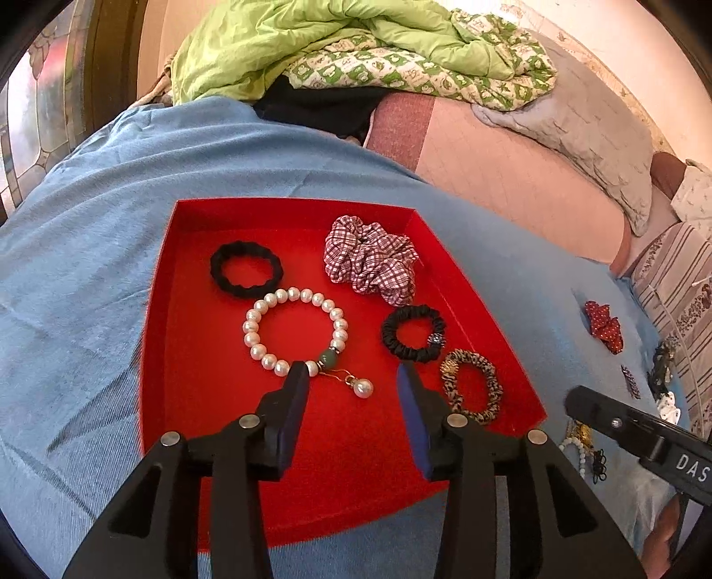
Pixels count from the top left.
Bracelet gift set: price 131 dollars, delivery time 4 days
Q1. In the actual world, pixel (553, 399) is how far from pixel (165, 438), in m? Roughly is fine.
A1. 0.29

Q2. Between pixel (167, 308) and the plaid scrunchie at (371, 263), what's the distance, in m? Roughly is fine.
A2. 0.15

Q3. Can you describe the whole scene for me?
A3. A red tray holding hair ties, a plaid scrunchie, a pearl-like bracelet and an earring sits on blue fabric, with black gripper fingers reaching in from the bottom. Behind it are a bright green cover, a green and white patterned cloth, and pink and grey cushioned items. A few more small accessories lie on the fabric off to the right.

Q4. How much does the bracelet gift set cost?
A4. 131 dollars

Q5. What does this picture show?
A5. It shows a black gripper over a red tray of hair accessories and jewellery on blue fabric, with bedding and cushions behind.

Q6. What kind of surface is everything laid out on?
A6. Everything is laid out on a surface covered with blue fabric.

Q7. Judging from the image, how far is pixel (296, 101) from the red tray at (187, 401), in m? Roughly is fine.
A7. 0.54

